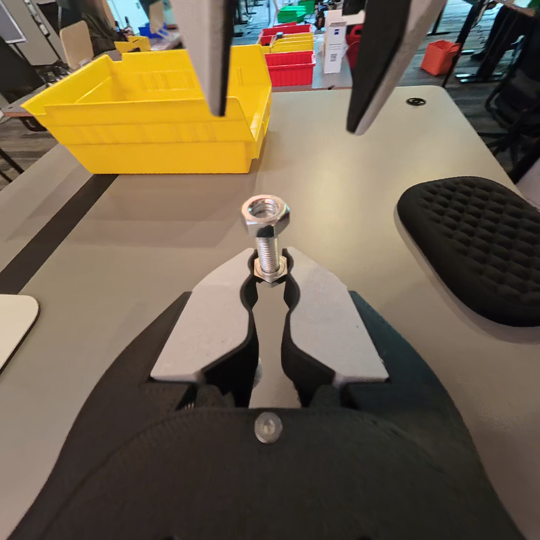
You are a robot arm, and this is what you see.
(1) Is the silver bolt at (266, 257) set back farther from the camera than the grey table at (336, 181)?
Solution: no
(2) distance camera the yellow bin at (152, 137)
Reply in plain English.
Solution: The yellow bin at (152, 137) lies at roughly 30.3 cm from the camera.
(3) For this image, is the camera closer to the silver nut at (265, 217) or not, when compared with point (305, 160)?
Solution: yes
(4) Report the depth value at point (149, 238). Reply in plain English.
Solution: The range from the camera to point (149, 238) is 28.6 cm.
